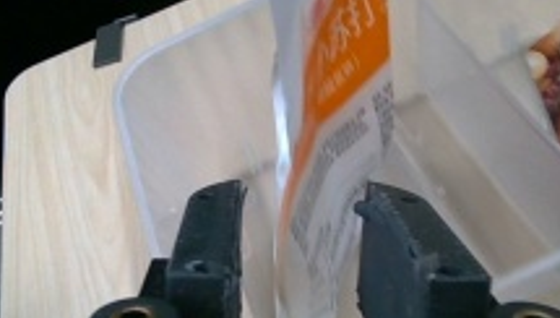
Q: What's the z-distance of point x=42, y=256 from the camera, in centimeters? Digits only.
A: 31.0
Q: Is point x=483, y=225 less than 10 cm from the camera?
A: no
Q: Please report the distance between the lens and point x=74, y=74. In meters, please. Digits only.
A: 0.406
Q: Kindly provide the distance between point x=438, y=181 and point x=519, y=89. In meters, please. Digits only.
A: 0.069
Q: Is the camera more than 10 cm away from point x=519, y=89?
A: yes
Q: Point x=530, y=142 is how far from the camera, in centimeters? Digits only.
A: 22.2
